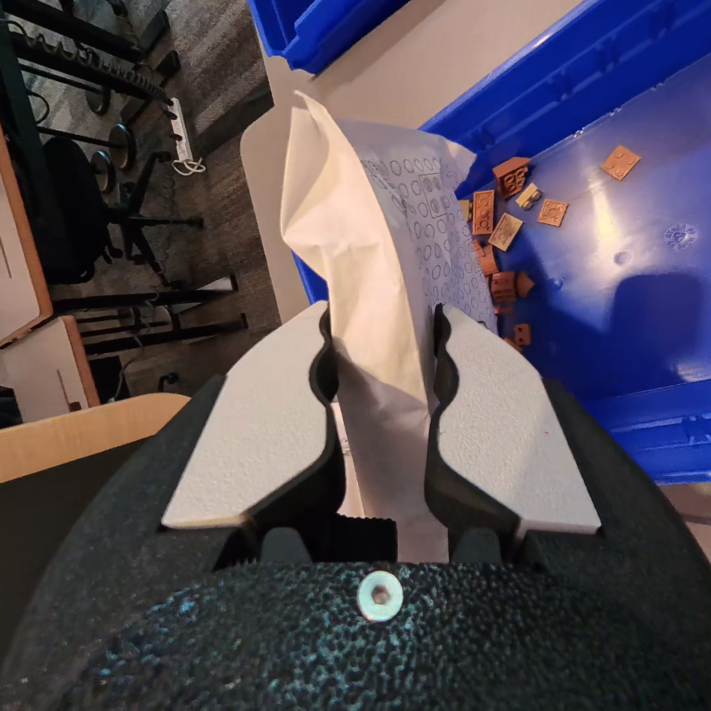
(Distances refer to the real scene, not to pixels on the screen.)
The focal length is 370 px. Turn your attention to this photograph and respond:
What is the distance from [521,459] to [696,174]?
253 millimetres

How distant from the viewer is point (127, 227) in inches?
76.36

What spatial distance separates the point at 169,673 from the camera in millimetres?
46

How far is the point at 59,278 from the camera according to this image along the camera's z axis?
1601 millimetres

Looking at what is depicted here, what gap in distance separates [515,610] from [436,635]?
0.01m

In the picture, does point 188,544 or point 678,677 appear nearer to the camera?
point 678,677

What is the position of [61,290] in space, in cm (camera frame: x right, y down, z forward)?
(-219.5, -50.6, 301.6)

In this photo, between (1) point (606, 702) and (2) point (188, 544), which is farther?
(2) point (188, 544)

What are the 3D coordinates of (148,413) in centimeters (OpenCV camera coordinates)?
(-13.9, 3.9, 27.0)

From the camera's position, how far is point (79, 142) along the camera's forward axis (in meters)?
2.47

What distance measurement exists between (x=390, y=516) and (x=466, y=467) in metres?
0.06

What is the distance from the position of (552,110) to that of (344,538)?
0.25 metres

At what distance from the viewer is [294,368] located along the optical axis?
9.6cm

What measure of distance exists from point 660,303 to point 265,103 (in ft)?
5.50

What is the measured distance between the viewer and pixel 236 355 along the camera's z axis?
193.5cm

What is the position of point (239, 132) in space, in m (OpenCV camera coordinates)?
(-0.483, -0.952, 1.601)

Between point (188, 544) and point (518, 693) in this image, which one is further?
point (188, 544)

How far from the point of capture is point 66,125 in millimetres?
2549

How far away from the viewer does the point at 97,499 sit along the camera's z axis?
0.229 ft

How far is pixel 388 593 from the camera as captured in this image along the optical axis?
52 millimetres

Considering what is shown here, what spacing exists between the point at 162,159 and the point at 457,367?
7.406ft
